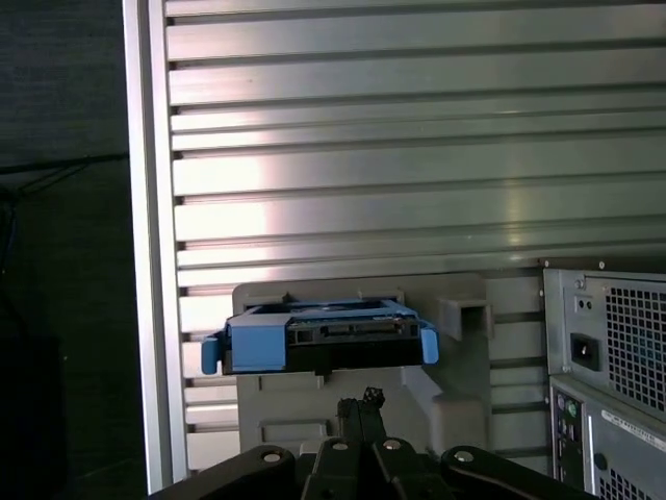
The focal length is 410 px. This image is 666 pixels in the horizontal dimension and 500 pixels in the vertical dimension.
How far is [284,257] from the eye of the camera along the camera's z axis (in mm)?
359

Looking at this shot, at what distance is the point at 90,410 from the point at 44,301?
33.3 cm

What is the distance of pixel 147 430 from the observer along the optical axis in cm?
35.5

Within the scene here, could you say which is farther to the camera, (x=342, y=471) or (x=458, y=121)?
(x=458, y=121)

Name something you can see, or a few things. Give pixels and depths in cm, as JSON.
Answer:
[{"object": "disk", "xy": [324, 338], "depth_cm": 20.4}, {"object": "fixture", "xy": [457, 416], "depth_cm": 21.4}]

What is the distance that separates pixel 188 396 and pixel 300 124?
256mm

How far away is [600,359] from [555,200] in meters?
0.14

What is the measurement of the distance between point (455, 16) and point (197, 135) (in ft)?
0.82

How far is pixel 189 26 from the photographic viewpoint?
35.8 cm

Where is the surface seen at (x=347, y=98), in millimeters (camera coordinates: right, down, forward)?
(12, -137, 360)

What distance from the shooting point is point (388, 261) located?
36.0cm

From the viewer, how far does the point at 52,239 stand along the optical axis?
115.3 cm

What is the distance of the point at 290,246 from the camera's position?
35.9cm

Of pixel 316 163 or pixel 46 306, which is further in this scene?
pixel 46 306

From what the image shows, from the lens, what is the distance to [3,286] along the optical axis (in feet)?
3.78

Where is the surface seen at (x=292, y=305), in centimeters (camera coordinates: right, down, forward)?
(-3.2, 4.0, 32.6)

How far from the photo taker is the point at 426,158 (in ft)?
1.18

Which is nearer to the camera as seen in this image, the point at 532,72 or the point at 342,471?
the point at 342,471
